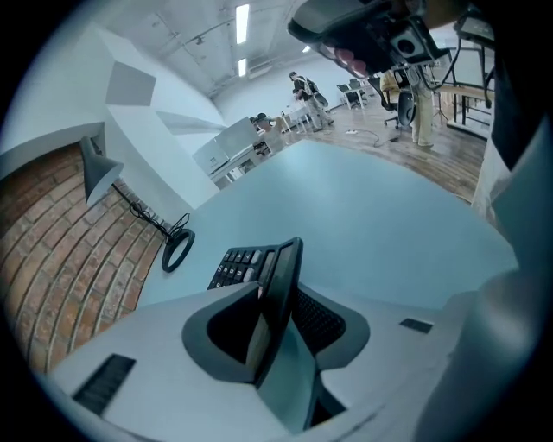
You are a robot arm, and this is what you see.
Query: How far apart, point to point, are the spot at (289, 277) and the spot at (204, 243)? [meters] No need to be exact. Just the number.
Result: 0.26
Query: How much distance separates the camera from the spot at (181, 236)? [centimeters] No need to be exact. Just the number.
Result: 37
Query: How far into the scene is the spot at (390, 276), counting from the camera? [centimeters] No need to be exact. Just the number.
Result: 9
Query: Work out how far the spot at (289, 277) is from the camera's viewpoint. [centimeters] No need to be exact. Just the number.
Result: 10
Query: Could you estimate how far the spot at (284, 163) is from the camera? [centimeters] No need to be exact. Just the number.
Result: 37
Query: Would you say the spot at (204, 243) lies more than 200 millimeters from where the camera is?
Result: yes
